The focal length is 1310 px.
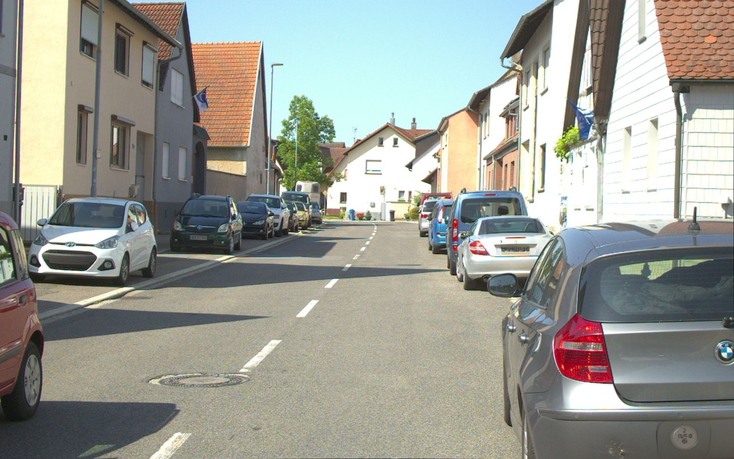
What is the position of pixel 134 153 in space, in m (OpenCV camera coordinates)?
(-7.35, -2.25, 41.85)

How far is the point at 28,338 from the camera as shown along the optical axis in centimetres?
886

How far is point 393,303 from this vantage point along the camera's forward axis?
66.1ft

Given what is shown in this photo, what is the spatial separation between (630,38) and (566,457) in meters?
20.2

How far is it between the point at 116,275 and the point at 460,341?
9451 mm

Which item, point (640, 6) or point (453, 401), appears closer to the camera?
point (453, 401)

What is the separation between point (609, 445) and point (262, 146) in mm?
72791

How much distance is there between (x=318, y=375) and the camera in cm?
1169

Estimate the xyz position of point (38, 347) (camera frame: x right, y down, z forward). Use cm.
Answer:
(-225, 84, 903)

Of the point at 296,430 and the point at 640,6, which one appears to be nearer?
the point at 296,430

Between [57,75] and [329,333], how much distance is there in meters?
20.5

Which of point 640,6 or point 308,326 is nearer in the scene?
point 308,326

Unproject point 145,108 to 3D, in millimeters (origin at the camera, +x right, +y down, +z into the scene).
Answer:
(-7134, -3753, 42630)

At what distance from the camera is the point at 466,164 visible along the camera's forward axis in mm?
77101

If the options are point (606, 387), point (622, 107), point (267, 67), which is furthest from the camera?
point (267, 67)

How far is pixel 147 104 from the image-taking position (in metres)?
42.7

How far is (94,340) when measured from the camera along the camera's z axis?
48.0ft

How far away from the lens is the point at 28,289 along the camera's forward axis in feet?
30.3

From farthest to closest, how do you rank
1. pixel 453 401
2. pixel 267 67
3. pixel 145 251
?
pixel 267 67, pixel 145 251, pixel 453 401

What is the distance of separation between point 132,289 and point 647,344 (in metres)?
17.3

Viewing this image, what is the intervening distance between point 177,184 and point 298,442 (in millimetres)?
40988

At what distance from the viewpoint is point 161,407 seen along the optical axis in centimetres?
992

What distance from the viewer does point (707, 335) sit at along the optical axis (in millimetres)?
5658
